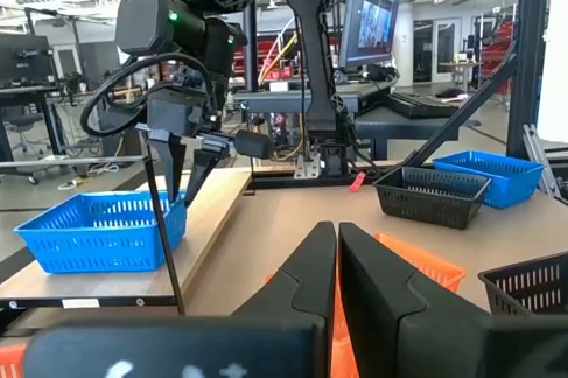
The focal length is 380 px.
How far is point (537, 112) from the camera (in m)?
0.729
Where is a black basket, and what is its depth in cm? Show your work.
Pixel: (429, 196)
Edge pixels: (376, 187), (480, 204)
Size in pixels = √((480 − 376)² + (204 − 187)²) = 105 px
True size ≈ 15.6 cm
Distance = focal length × true size ÷ size in pixels = 380 × 15.6 ÷ 105 = 56.5 cm
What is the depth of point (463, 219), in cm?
55.5
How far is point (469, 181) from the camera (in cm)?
63.8
